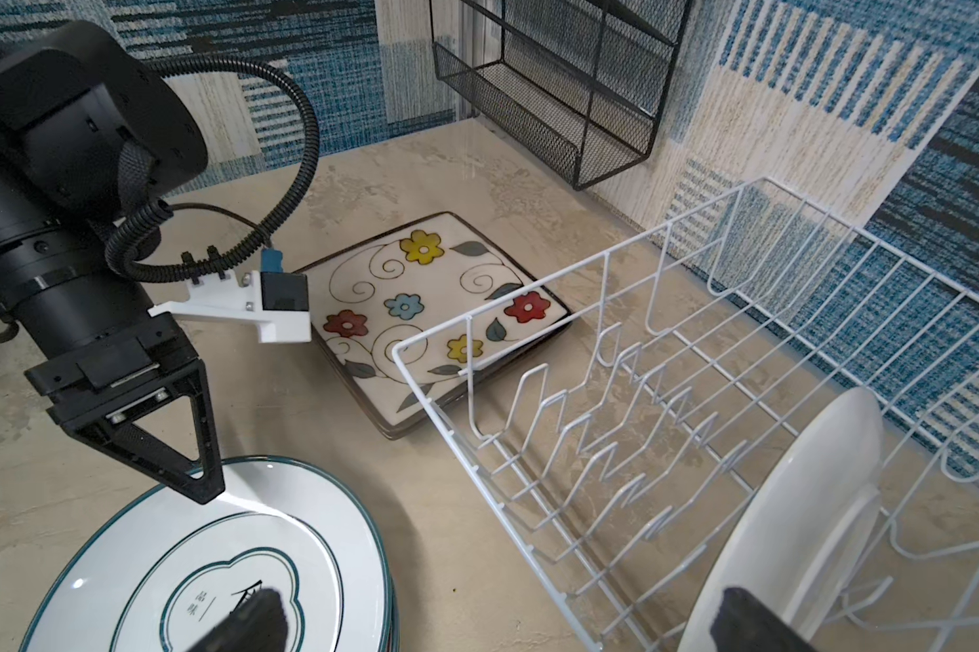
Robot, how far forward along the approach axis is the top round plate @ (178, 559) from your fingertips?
151mm.
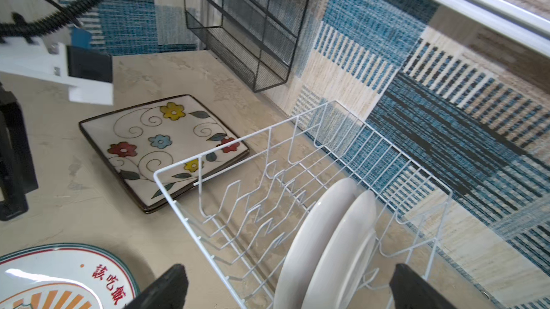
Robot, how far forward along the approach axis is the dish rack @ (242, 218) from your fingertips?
243mm.
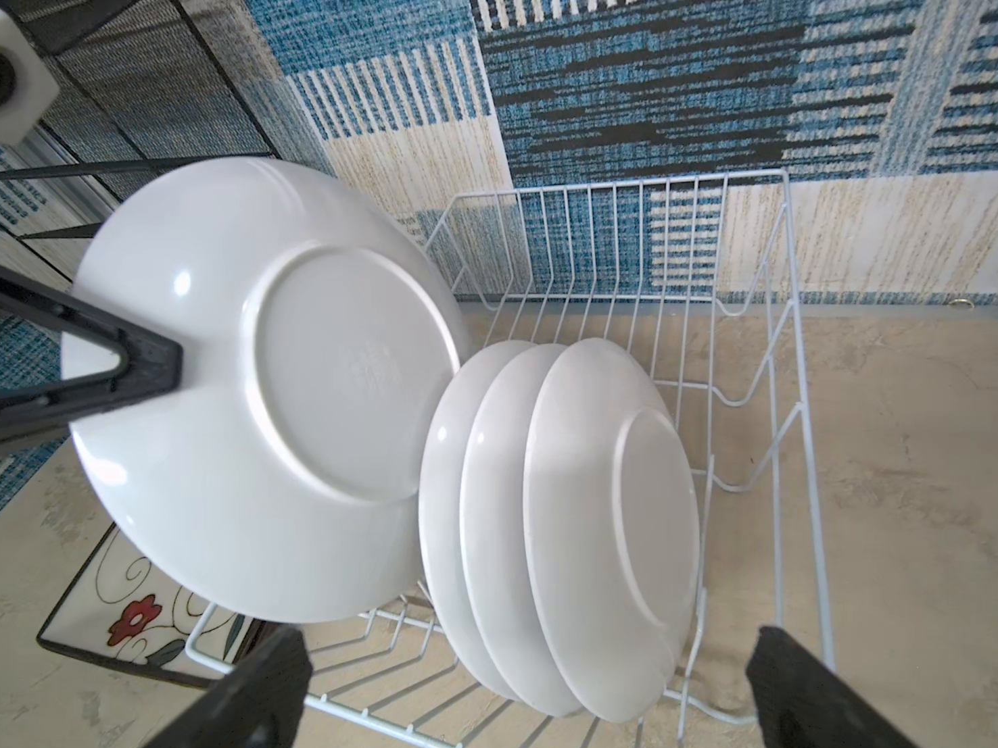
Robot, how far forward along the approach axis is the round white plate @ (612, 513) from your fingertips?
113mm.
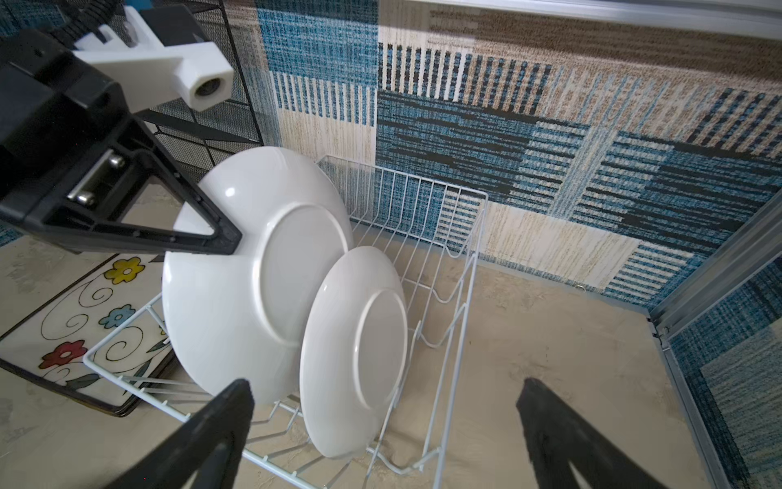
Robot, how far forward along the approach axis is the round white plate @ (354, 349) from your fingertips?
101mm.
